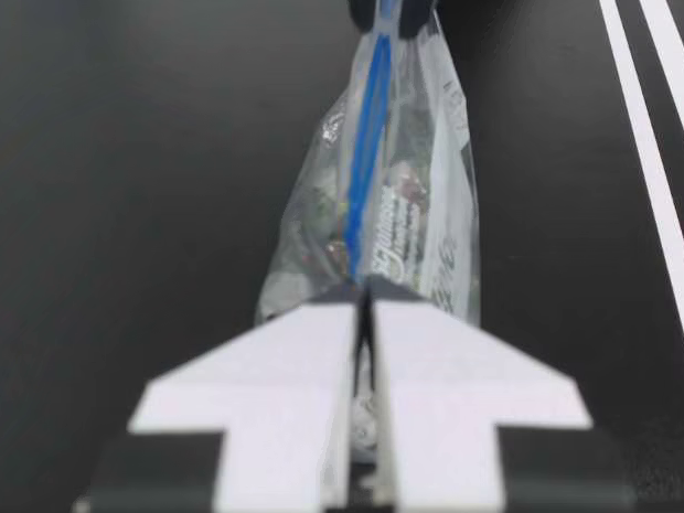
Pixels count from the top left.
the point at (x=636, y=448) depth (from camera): 10.0 in.
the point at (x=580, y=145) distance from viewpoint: 14.4 in.
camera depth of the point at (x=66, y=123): 14.8 in.
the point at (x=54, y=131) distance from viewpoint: 14.7 in.
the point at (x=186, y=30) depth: 17.2 in.
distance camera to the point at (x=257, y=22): 17.4 in.
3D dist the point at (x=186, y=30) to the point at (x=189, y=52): 1.0 in.
